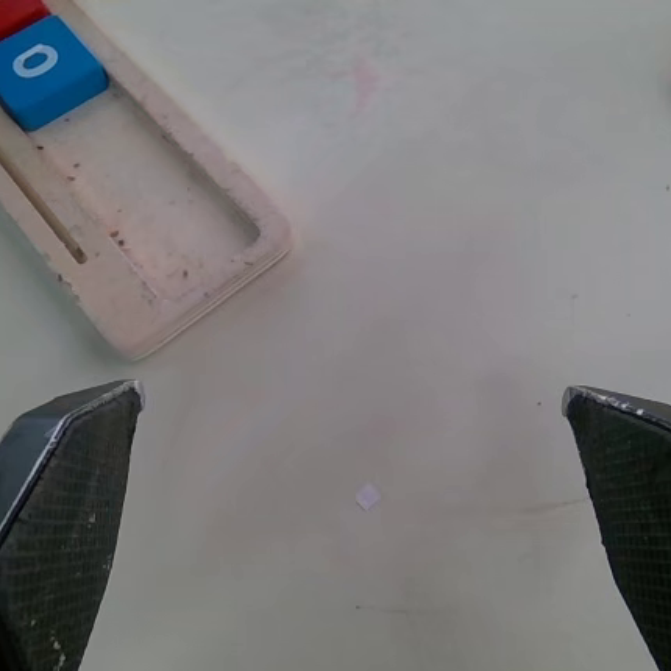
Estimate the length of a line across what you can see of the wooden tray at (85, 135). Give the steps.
True size ≈ 6.4 cm
Endpoints: (1, 205), (152, 81)
Size in the image = √((152 - 1)² + (205 - 81)²) = 195 px
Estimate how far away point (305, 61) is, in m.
0.200
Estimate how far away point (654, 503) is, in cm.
7.6
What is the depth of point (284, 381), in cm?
15.8
